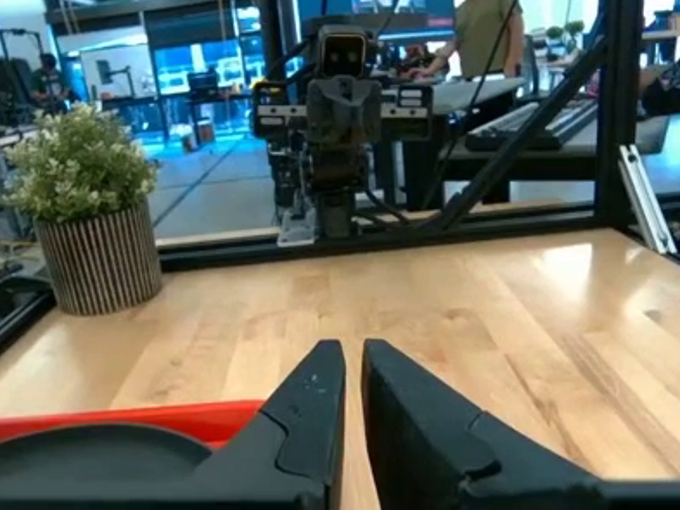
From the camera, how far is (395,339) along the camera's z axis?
51.8 cm

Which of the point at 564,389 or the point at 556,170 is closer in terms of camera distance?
the point at 564,389

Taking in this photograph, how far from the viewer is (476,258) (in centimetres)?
69.7

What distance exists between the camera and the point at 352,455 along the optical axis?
0.366 metres

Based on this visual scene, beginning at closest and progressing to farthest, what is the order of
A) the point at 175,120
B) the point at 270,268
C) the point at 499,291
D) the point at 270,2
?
the point at 499,291 < the point at 270,268 < the point at 270,2 < the point at 175,120

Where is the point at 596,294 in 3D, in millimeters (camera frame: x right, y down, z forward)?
(251, 40, 568)

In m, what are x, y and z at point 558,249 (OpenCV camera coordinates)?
(0.262, -0.006, 0.697)

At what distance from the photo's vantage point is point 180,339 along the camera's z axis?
0.559 meters

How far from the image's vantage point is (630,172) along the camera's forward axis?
71.9cm

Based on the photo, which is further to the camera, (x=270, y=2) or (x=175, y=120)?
(x=175, y=120)

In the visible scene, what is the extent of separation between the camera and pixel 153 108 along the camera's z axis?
5141 millimetres

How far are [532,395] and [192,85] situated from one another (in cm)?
516.9

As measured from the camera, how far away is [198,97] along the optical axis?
5048 mm

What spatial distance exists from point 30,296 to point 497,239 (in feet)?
1.989

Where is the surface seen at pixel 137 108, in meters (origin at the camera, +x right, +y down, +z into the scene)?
(-1.883, -1.362, 5.119)

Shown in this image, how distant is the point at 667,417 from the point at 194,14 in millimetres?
5401

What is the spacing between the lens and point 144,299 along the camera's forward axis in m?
0.668

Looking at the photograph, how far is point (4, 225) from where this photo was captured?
169.70 inches

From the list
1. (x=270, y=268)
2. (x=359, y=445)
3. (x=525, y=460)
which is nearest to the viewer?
(x=525, y=460)

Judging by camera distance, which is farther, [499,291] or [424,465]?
[499,291]

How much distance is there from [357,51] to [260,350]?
1.048 ft

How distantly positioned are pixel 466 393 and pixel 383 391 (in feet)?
1.182

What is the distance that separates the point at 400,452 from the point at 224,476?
0.095 ft
